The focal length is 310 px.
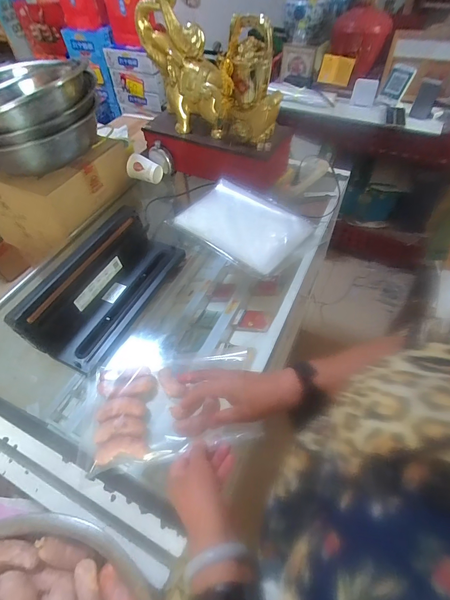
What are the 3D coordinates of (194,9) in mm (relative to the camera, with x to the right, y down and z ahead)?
(-212, -2000, 2144)

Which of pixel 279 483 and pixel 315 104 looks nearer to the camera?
pixel 279 483

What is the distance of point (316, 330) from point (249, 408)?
4.135ft

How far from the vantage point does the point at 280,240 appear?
28.50 inches

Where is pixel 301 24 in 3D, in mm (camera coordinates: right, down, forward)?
(341, -1221, 1380)

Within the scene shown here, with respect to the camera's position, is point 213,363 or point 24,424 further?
point 213,363

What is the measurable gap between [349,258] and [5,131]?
166.4 centimetres

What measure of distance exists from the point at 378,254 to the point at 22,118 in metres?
1.712

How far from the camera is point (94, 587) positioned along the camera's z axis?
15.70 inches

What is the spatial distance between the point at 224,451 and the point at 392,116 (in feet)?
4.817

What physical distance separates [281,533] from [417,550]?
0.631 ft

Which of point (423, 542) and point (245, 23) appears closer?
point (423, 542)

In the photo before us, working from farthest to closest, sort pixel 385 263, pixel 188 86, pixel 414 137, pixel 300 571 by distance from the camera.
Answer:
pixel 385 263, pixel 414 137, pixel 188 86, pixel 300 571

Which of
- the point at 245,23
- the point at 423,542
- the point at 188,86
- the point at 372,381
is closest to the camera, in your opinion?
the point at 423,542

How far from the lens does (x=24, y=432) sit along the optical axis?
0.518m

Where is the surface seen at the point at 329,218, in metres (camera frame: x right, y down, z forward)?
(0.262, -0.203, 0.778)

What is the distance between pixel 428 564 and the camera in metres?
0.159

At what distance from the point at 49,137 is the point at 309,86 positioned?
1133 millimetres

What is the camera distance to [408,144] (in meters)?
1.269

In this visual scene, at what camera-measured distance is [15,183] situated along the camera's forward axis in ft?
2.453

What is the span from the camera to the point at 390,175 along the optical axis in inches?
56.66

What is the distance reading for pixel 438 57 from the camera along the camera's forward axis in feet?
4.124

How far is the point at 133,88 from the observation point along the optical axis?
202.5cm
